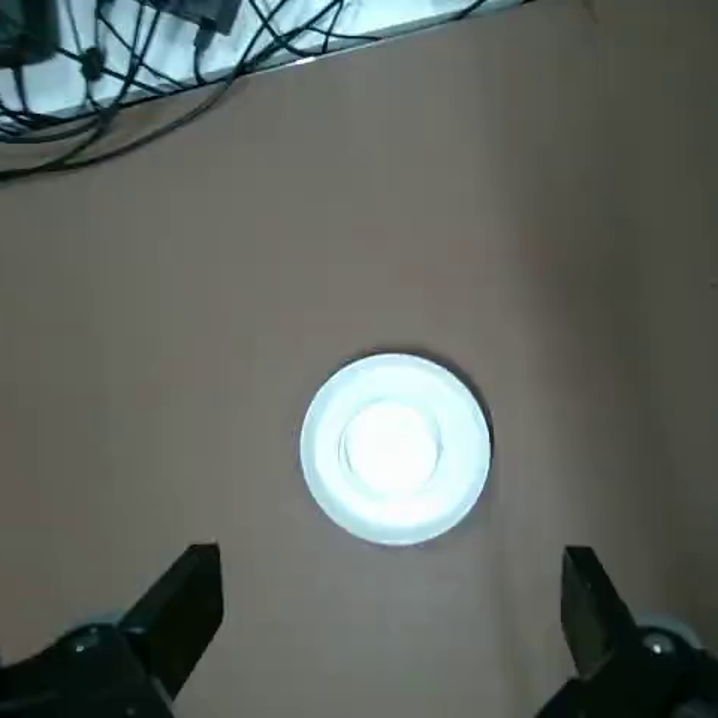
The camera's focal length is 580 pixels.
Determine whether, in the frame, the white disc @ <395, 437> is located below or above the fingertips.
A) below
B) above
B
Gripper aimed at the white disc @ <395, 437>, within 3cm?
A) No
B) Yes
A
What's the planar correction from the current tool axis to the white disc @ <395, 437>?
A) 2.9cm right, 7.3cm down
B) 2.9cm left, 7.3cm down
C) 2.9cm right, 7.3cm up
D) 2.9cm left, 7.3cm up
B
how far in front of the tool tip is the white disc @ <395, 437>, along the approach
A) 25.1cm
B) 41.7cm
B
